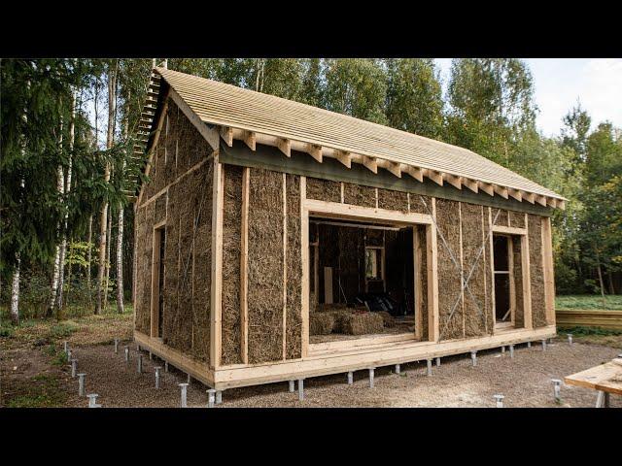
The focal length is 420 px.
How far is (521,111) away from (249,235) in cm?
2505

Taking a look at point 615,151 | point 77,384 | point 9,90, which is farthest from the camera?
point 615,151

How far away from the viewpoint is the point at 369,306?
1245 cm

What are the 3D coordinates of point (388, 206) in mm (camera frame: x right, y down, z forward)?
(1449, -501, 7793)

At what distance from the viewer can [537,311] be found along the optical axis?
1072 centimetres

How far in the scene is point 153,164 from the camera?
9.96 meters

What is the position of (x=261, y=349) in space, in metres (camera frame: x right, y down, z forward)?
(-0.70, 1.67, 5.94)

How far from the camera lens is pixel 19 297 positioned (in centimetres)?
1389

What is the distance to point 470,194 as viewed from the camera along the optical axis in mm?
9273

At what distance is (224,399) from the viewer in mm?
5891

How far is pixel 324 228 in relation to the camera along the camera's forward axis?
12891mm

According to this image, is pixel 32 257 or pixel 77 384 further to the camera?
pixel 77 384

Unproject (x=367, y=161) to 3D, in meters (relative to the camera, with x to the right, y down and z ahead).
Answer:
(0.98, -1.23, 7.16)

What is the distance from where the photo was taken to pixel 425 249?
27.7ft

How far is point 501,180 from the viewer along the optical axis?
10.2 metres

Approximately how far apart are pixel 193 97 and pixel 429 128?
2101 cm

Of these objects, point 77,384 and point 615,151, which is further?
point 615,151

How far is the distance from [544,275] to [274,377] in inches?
335

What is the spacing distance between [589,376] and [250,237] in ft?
15.0

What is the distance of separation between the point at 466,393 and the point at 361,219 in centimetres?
344

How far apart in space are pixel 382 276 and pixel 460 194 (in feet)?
18.6

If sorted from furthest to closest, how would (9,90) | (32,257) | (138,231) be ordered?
1. (138,231)
2. (32,257)
3. (9,90)

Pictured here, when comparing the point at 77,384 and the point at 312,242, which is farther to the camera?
the point at 312,242
